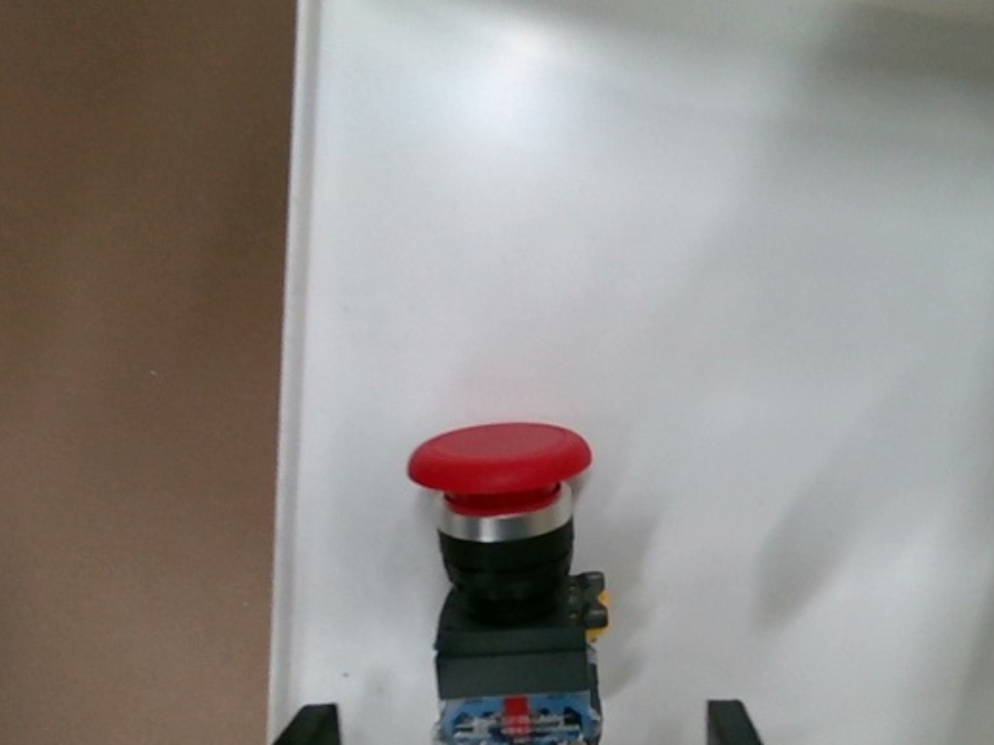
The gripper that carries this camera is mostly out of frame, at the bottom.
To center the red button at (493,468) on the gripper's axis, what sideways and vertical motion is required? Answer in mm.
Move the gripper 8 millimeters to the left and 53 millimeters up.
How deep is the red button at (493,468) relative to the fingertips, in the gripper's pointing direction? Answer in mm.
I'd say 26 millimeters.
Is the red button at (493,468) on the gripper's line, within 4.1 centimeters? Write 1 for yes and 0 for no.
0
